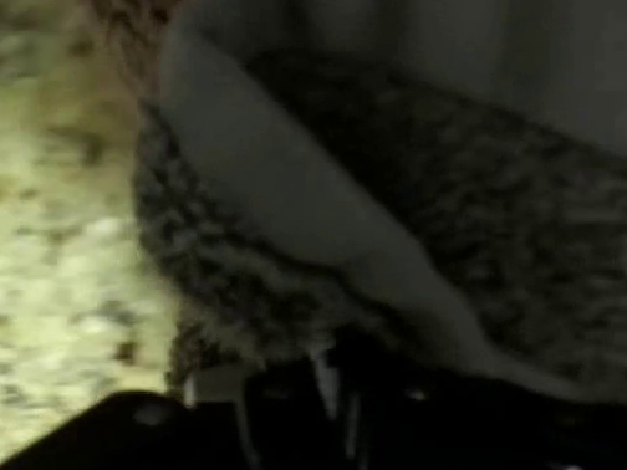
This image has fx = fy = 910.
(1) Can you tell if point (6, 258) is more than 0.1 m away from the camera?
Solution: Yes.
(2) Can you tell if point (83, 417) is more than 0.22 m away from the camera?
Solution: No.
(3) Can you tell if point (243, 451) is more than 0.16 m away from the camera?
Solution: No.
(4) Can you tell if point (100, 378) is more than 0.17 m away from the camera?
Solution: Yes.
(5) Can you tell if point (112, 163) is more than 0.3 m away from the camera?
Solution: No.
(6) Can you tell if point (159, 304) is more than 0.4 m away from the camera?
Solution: No.
